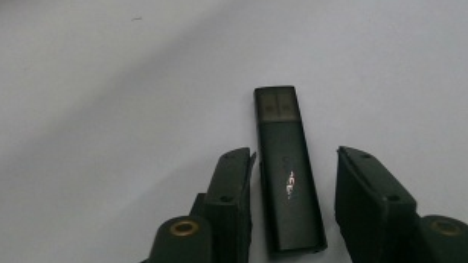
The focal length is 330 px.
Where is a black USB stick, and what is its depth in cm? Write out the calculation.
Position in the image: (291, 205)
Edges: (261, 173), (309, 166)
Apparent span = √((309 − 261)² + (173 − 166)²) = 49 px
Physical span ≈ 1.6 cm
Depth = focal length × physical span ÷ apparent span = 330 × 1.6 ÷ 49 = 10.8 cm
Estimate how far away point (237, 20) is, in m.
0.146
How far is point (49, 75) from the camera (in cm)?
12.9
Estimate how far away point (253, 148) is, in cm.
12.2
